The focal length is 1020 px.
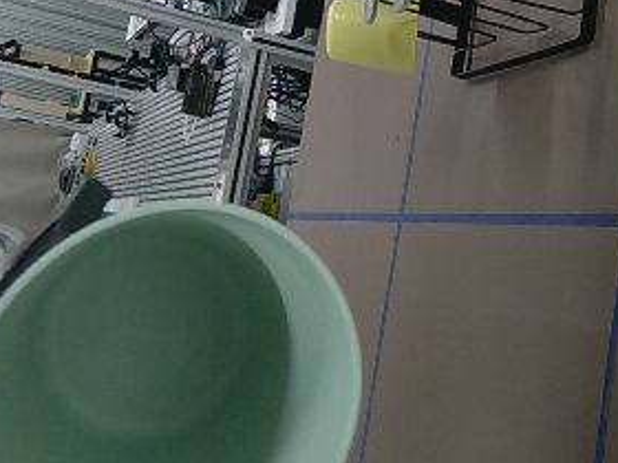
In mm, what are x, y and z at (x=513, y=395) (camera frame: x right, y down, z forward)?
(167, 134, 847)

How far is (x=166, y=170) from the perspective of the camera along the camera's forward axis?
8.341 ft

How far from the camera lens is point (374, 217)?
46.68 inches

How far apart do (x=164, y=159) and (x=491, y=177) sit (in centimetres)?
174.8

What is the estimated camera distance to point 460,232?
0.978 metres

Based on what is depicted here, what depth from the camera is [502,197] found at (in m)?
0.910

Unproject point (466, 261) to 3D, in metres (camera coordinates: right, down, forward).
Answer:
(0.148, 0.028, 0.955)

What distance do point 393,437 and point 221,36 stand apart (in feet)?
4.032

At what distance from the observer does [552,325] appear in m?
0.806

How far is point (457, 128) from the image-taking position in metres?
1.017

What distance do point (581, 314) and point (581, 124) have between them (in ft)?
0.503

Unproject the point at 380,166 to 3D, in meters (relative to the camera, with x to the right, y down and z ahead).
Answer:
(0.084, -0.076, 1.190)

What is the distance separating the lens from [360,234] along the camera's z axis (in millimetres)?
1212

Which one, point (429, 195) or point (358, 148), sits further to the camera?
point (358, 148)

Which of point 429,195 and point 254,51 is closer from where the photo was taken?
point 429,195

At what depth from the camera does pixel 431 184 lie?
3.456 ft

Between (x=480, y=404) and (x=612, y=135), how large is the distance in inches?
10.61

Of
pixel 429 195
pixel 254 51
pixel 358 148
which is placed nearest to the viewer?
pixel 429 195

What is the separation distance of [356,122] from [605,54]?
0.534m

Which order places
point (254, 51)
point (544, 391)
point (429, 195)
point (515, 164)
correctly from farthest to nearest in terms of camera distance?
1. point (254, 51)
2. point (429, 195)
3. point (515, 164)
4. point (544, 391)

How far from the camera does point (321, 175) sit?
138.6cm

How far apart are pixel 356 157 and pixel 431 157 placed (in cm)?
22.0
